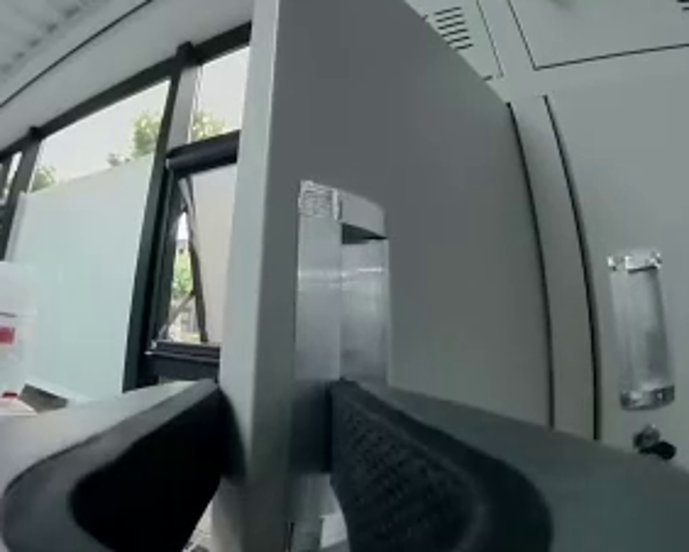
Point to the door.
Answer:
(394, 189)

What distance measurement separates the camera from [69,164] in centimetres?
187.1

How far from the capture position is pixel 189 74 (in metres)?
1.491

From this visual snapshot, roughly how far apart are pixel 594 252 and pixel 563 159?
3.07 inches

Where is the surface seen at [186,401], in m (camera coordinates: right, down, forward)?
(-0.040, 0.034, 0.091)

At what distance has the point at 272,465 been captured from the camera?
0.104 m

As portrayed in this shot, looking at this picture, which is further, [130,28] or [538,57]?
[130,28]

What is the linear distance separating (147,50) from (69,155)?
952 millimetres

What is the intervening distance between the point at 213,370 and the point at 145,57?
1.659 m

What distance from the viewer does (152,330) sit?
130.3 cm

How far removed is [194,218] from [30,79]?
68.08 inches

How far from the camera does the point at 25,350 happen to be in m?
0.971

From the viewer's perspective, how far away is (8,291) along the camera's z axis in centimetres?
90.2

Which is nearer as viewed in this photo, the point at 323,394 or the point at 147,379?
the point at 323,394

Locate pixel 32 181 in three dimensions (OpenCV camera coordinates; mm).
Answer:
(-2246, -606, 2036)

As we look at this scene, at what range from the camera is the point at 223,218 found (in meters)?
1.428

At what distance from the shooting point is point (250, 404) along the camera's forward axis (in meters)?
0.100

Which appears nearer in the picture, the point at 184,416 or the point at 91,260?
the point at 184,416
